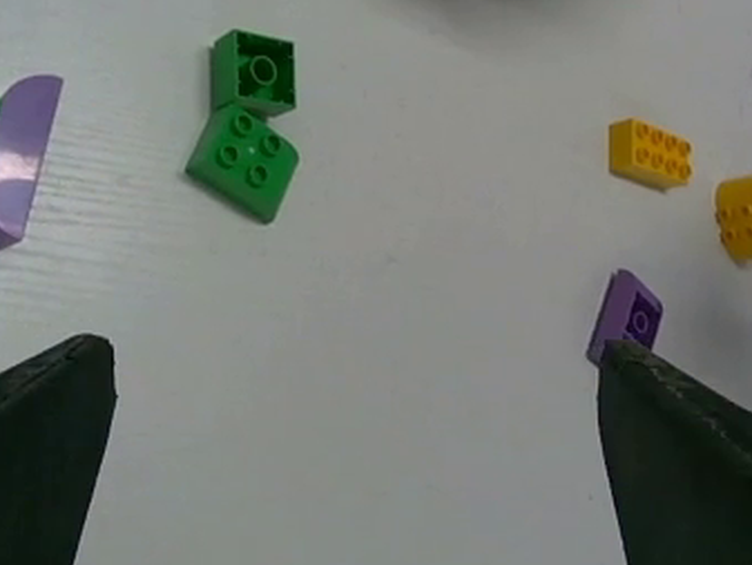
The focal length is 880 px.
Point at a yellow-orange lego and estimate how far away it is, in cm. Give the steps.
Position in the image: (646, 155)
Endpoints: (650, 126), (650, 186)
Size in the image = 186 - 126 = 60 px
Real size ≈ 4.1 cm
Distance = focal length * real size / size in the image = 880 * 4.1 / 60 = 60.1 cm
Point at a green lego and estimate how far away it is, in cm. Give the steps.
Position in the image: (244, 159)
Endpoints: (204, 133), (287, 185)
Size in the image = sqrt((287 - 204)^2 + (185 - 133)^2) = 98 px
Real size ≈ 4.3 cm
Distance = focal length * real size / size in the image = 880 * 4.3 / 98 = 38.6 cm
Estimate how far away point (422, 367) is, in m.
0.455
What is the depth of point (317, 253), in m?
0.422
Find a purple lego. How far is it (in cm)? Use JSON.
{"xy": [30, 103], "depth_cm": 31.3}
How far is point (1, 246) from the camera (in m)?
0.317
